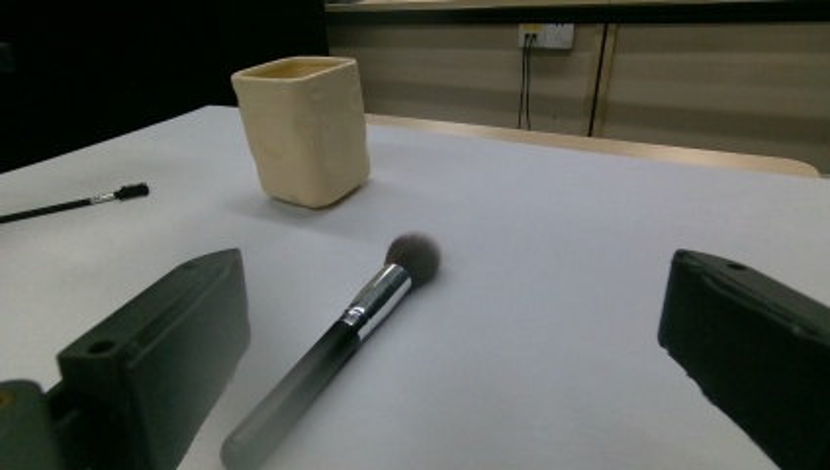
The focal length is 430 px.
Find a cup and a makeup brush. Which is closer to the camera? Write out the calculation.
Cup: at (298, 93), depth: about 30.4 cm
Makeup brush: at (408, 271), depth: about 25.8 cm
Comparison: 25.8 < 30.4
Closer: makeup brush
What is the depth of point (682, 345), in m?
0.084
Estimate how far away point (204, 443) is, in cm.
18.6
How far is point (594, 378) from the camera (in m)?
0.199
